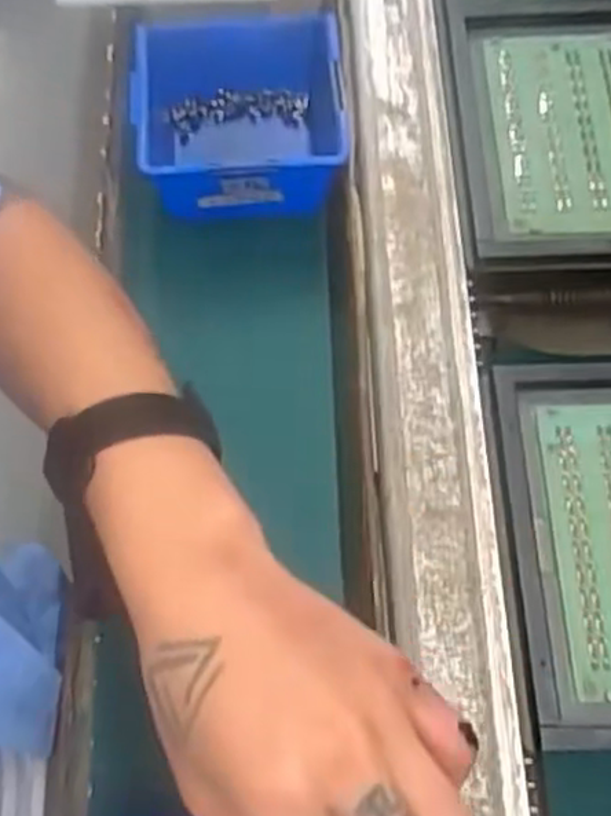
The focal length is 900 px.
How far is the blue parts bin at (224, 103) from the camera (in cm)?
55.5
